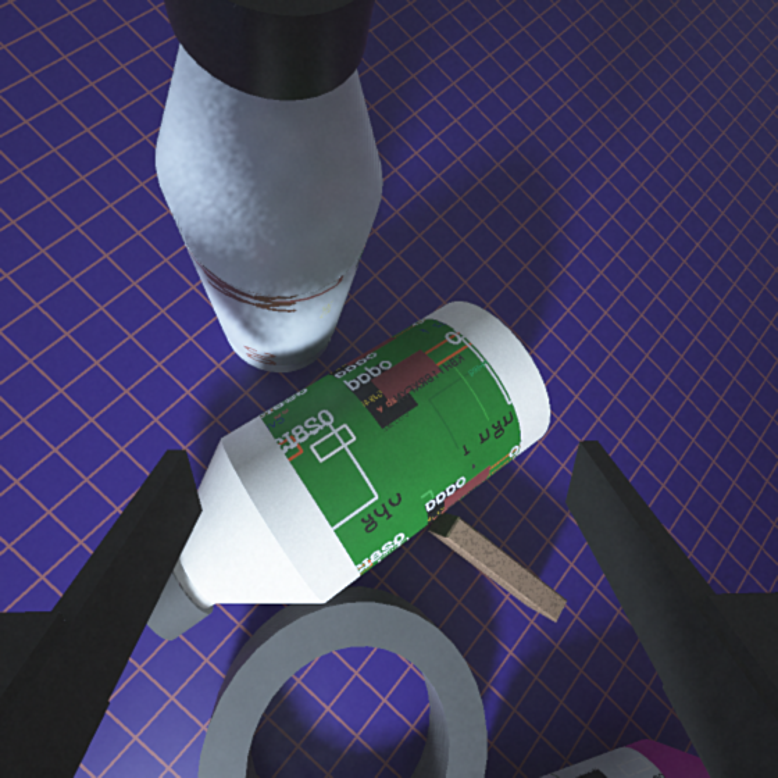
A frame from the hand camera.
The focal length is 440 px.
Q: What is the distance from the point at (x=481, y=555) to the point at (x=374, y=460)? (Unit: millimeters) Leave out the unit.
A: 80
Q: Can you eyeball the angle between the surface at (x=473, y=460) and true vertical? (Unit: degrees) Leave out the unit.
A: 54
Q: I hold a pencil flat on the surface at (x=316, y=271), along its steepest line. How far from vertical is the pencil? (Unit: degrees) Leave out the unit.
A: 1
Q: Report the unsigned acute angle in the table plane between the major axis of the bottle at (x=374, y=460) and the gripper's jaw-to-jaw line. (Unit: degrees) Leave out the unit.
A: 32
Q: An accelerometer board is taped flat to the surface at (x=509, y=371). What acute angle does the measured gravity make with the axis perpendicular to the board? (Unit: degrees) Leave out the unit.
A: 2
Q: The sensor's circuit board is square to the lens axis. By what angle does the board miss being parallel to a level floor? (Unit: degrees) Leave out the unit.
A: 16
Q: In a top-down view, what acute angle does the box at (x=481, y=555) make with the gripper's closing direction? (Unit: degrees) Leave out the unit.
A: 38
